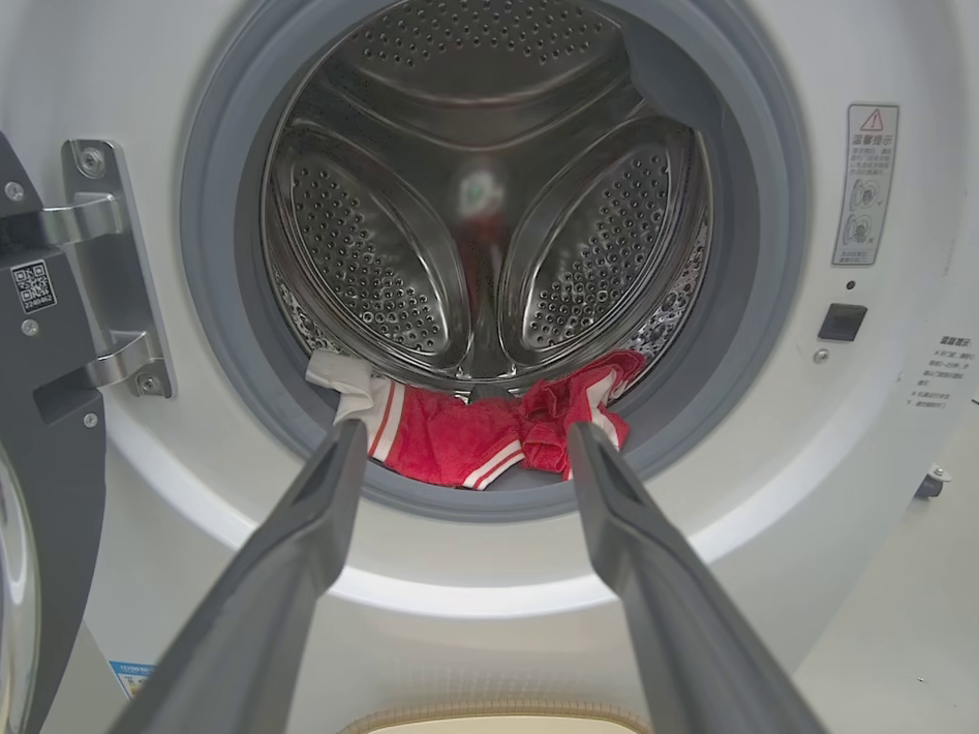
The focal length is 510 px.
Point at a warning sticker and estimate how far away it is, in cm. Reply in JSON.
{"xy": [865, 183], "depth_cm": 24.3}
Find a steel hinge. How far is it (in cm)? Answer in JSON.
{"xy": [104, 270], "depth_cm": 25.6}
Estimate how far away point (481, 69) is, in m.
0.514
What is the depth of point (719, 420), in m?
0.311
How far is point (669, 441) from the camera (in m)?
0.322
